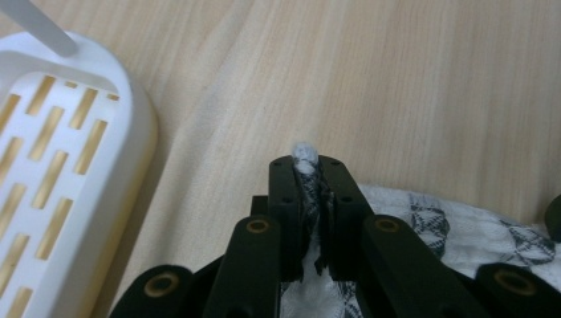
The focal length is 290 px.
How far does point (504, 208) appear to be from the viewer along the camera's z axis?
4.90 inches

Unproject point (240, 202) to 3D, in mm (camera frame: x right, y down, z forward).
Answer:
(-16, 18, 120)

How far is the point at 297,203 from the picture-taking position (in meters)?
0.07

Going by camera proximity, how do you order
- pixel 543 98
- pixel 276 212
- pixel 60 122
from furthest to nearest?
pixel 543 98, pixel 60 122, pixel 276 212

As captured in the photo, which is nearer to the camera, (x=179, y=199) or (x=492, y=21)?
(x=179, y=199)

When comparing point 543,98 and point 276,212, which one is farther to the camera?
point 543,98

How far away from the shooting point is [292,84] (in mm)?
132

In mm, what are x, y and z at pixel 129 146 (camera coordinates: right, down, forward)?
(-53, -4, 101)

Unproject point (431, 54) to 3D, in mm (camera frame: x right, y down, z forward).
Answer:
(74, -51, 139)

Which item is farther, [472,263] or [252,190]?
[252,190]

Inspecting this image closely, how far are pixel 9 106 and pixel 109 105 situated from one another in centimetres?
3.7

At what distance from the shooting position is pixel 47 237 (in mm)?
103

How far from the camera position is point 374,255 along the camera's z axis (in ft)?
0.20

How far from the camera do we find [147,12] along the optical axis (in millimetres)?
137

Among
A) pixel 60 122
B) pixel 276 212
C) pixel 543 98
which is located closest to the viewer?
pixel 276 212

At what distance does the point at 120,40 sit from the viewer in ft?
0.44

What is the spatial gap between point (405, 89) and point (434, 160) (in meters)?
0.04

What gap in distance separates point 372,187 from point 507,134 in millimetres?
85

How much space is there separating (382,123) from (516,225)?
6.1 centimetres

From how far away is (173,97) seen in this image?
12.8 centimetres

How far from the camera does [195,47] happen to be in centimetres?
13.4

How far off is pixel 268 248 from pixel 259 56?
100 millimetres

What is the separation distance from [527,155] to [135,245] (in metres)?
0.17
